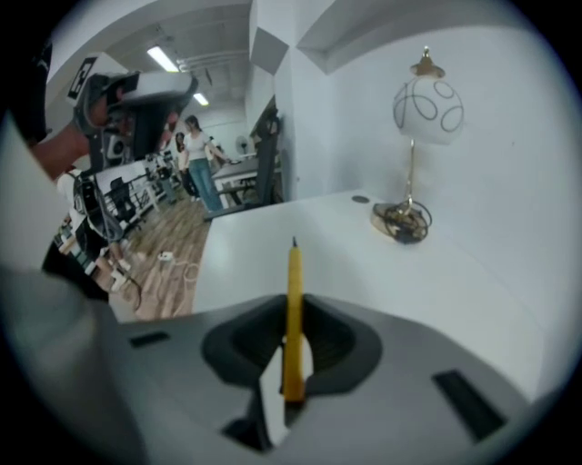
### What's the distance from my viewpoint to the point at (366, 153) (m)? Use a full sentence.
Looking through the camera, the point at (366, 153) is about 0.481 m away.

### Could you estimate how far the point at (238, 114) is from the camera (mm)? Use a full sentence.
Seen from the camera, the point at (238, 114) lies at a depth of 4320 mm.

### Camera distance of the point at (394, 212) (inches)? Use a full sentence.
From where the picture was taken, the point at (394, 212) is about 12.5 in away.

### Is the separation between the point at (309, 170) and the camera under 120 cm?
Yes

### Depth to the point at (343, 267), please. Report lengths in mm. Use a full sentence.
Relative to the camera, the point at (343, 267) sits at a depth of 234 mm.

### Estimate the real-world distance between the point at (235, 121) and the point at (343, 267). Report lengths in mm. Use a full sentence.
From the point at (235, 121) to the point at (343, 267) it is 6638 mm.

